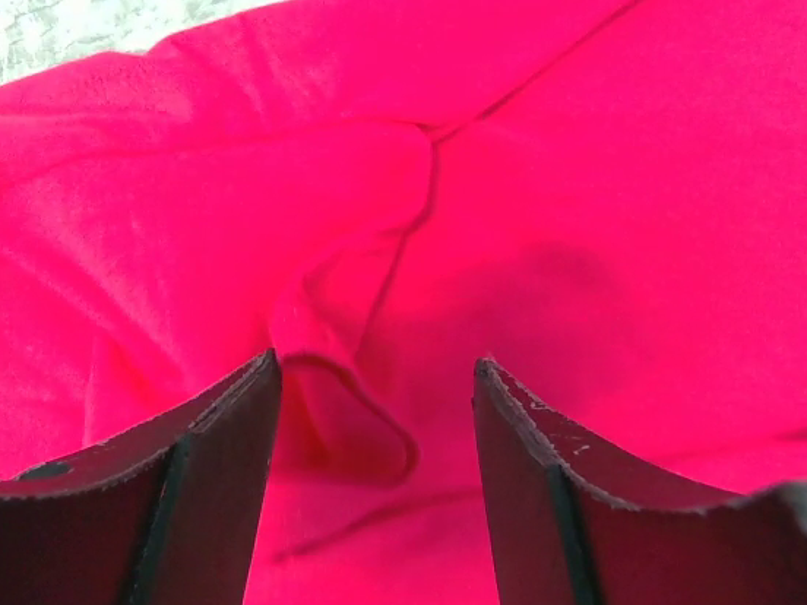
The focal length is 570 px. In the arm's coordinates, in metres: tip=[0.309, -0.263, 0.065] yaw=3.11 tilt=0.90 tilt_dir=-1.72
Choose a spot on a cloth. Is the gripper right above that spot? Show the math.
Cloth: pixel (578, 165)
Spot straight below the gripper: (362, 354)
Error right in the picture ≈ 0.076 m
Error up in the picture ≈ 0.067 m
Picture right, in the arm's axes = (cos(yaw), sin(yaw)) = (cos(3.11), sin(3.11)) = (-1.000, 0.032)
Picture up, in the arm's axes = (-sin(yaw), cos(yaw)) = (-0.032, -1.000)
Move = error right × picture right + error up × picture up = 0.076 × (-1.000, 0.032) + 0.067 × (-0.032, -1.000) = (-0.078, -0.065) m
New position = tip + move = (0.309, -0.263) + (-0.078, -0.065) = (0.231, -0.328) m
Distance to move = √((-0.078)² + (-0.065)²) = 0.102 m
Lined up (within 0.02 m)? 0.102 ≥ 0.02, so no
